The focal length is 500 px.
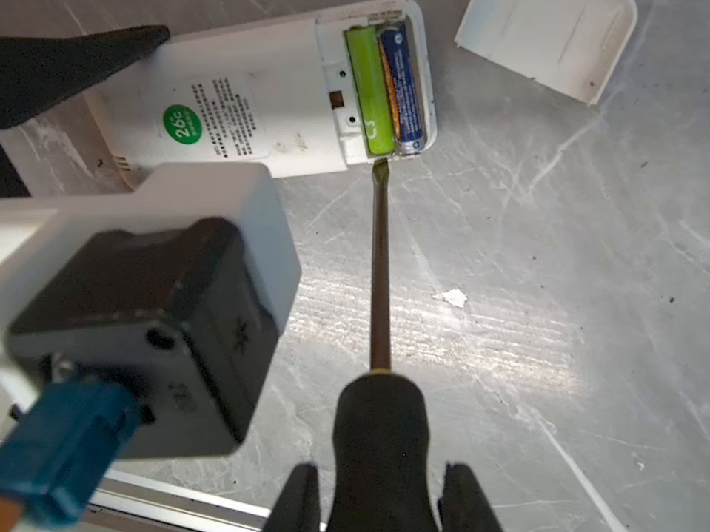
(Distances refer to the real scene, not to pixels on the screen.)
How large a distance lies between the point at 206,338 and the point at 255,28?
0.128m

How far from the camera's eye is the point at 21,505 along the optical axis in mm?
70

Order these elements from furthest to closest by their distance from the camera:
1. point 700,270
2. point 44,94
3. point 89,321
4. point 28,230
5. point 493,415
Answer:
point 493,415 → point 700,270 → point 44,94 → point 28,230 → point 89,321

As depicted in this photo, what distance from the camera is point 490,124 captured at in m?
0.187

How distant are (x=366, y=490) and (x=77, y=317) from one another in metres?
0.050

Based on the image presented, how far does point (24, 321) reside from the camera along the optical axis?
78 millimetres

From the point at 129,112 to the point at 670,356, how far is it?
0.231 meters

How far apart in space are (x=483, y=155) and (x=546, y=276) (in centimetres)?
5.3

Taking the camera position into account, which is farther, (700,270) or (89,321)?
(700,270)

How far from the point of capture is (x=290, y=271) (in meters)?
0.110

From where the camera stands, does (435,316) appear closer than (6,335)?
No

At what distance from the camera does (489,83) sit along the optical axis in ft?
0.597

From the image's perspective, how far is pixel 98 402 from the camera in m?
0.078

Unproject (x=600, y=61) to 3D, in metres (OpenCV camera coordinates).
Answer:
(0.088, -0.069, 0.167)

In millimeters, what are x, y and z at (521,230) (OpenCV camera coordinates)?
(67, -14, 197)

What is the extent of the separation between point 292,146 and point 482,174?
2.94 inches

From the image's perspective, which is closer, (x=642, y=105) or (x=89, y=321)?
(x=89, y=321)

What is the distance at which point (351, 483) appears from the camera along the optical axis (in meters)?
0.087

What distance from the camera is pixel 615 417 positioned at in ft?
0.701

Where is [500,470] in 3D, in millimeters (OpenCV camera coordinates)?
(66, 85, 233)

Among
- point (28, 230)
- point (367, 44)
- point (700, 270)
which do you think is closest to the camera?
point (28, 230)

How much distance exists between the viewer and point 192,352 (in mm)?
76

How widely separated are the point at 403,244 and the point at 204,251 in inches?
5.32
